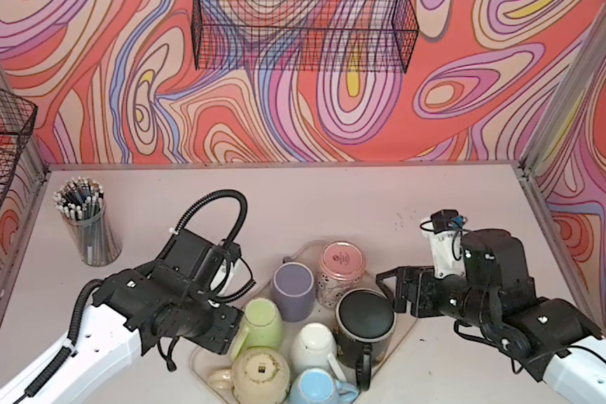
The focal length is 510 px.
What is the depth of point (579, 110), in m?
1.089
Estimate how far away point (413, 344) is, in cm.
94.3
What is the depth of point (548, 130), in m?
1.175
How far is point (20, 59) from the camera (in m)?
1.036
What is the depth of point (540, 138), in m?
1.200
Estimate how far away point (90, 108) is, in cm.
114.2
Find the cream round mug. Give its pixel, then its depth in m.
(258, 379), 0.805 m
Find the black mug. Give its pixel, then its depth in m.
(363, 333), 0.826 m
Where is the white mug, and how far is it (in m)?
(314, 346), 0.822 m
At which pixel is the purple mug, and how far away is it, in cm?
(293, 283), 92.9 cm
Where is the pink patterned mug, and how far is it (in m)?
(340, 264), 0.919 m
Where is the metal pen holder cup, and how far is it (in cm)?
(97, 241), 100.8 cm
